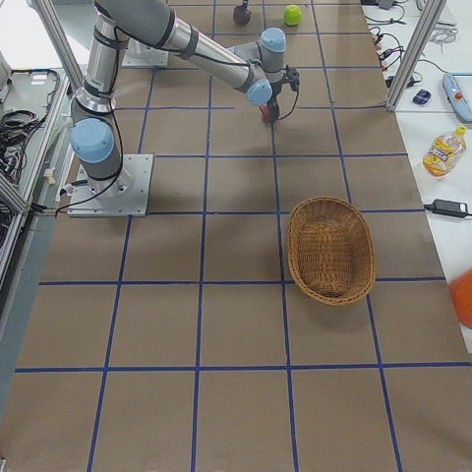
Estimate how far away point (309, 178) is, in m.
1.247
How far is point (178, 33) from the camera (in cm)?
83.6
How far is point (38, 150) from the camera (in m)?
2.185
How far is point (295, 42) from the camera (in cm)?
162.5
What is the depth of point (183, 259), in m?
1.100
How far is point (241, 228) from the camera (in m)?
1.152
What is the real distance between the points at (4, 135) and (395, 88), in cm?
216.6
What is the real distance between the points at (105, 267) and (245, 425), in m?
0.587
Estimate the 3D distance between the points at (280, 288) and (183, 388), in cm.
37.5
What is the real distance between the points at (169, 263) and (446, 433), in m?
0.837
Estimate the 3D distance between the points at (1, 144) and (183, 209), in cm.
160.4
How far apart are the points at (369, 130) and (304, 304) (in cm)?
73.2
